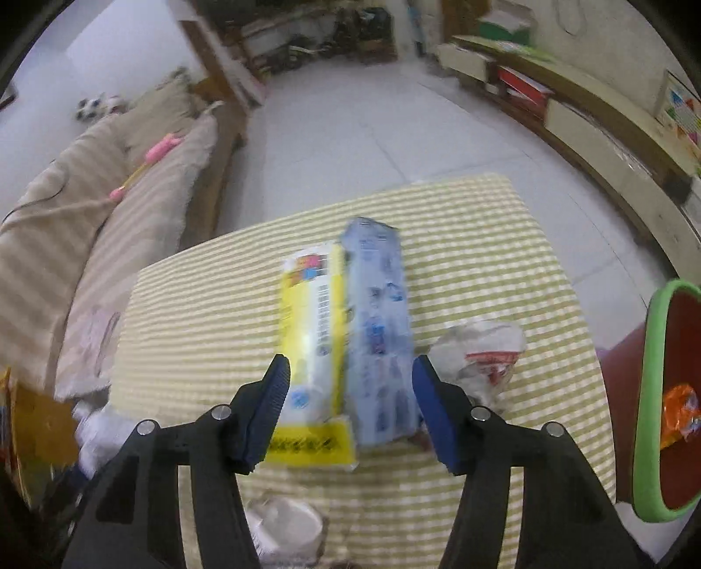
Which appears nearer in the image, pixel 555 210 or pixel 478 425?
pixel 478 425

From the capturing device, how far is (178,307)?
0.919 ft

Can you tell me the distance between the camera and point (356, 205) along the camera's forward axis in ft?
0.913

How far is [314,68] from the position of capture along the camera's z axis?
236.3 centimetres

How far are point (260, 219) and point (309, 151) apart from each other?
0.483m

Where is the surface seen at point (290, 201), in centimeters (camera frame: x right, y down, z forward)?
(-24.1, -39.0, 104.1)

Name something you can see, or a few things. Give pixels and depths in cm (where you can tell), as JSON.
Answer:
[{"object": "orange wrapper", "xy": [679, 412]}, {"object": "blue carton", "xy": [381, 333], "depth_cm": 14.7}, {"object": "yellow carton", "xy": [313, 333], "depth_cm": 15.3}, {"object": "white cup", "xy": [285, 530]}]

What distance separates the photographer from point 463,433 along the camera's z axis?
6.7 centimetres

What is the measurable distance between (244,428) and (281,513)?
0.461 ft

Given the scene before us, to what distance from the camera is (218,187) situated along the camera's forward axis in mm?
978

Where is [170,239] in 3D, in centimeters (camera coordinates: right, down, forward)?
(-46.6, -14.8, 57.8)

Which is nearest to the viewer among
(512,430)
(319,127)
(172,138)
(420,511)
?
(512,430)

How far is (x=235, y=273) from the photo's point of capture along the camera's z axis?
0.912 feet

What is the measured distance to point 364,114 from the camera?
1306 mm

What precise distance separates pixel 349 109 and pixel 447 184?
154.1 centimetres

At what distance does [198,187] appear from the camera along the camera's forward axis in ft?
2.538

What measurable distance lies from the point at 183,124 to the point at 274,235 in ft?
4.205

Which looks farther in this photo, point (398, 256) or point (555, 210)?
point (555, 210)
